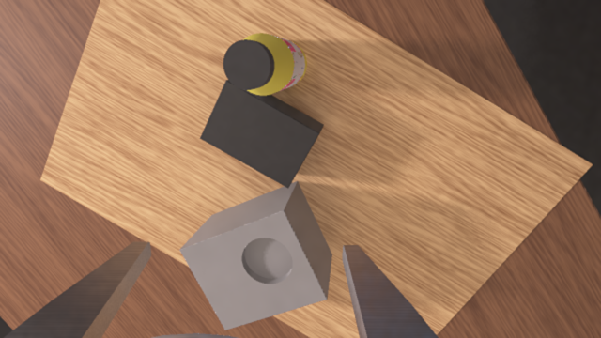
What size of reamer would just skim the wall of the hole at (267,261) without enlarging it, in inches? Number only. 1.8
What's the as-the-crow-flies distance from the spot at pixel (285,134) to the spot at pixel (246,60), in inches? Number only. 4.0
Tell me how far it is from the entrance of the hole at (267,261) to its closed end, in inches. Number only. 0.3
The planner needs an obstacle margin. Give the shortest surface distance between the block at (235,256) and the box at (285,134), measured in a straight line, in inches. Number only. 0.3
